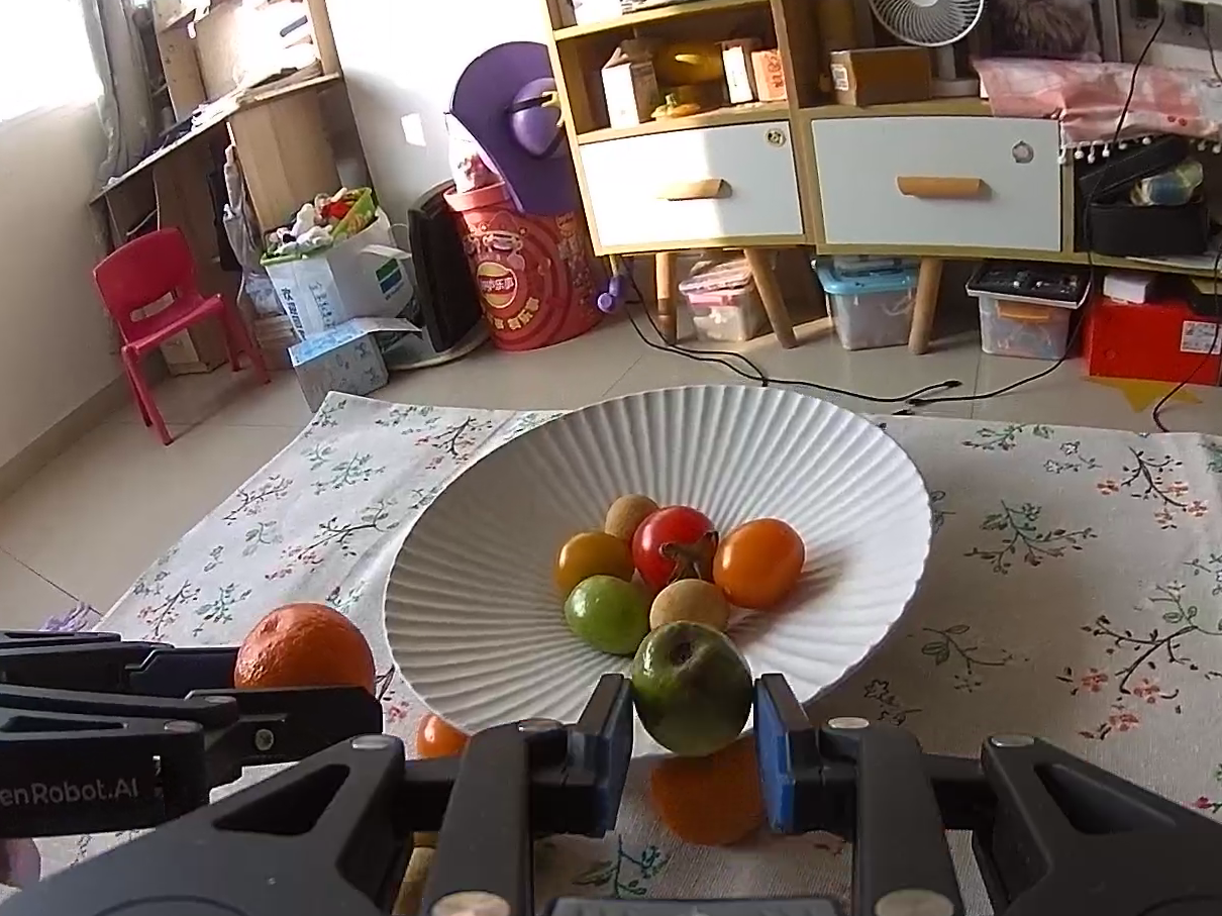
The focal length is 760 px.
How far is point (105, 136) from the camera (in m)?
1.633
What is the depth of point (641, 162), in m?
1.100
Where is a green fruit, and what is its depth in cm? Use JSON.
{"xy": [693, 688], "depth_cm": 13.1}
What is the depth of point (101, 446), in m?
1.673
